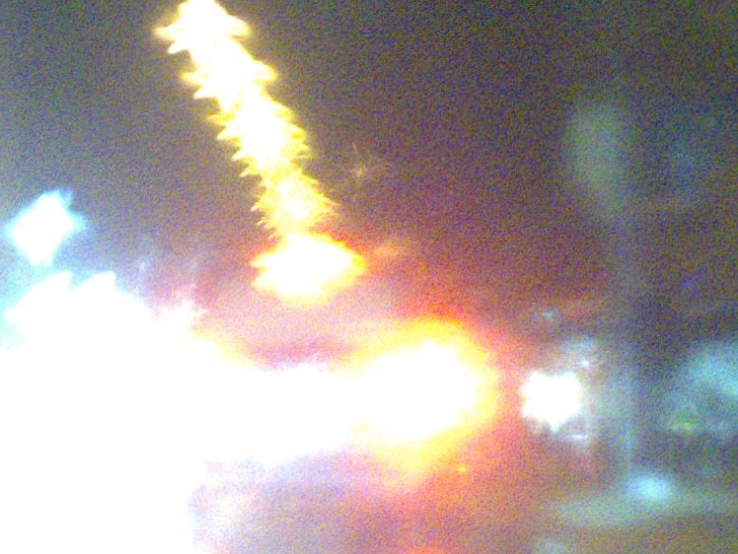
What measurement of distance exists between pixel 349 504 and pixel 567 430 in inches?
304

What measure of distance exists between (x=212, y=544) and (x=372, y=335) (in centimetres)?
178

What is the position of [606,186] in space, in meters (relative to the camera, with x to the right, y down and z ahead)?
(1.81, -0.69, 26.37)

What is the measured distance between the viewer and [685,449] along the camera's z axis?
89.1 ft

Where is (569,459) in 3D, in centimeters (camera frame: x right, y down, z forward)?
(179, 161, 3096)

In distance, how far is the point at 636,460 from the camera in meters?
30.4

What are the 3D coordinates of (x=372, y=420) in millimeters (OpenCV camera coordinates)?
(27, 968, 23561)

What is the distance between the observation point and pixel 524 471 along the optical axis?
30854mm

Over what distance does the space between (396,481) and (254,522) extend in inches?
39.2

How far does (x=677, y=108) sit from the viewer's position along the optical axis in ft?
87.3

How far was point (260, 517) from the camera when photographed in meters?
23.5

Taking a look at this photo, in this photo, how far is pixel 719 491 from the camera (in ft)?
87.6

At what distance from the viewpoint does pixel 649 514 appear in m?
25.2

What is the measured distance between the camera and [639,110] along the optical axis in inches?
1047

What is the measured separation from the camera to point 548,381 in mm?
30975
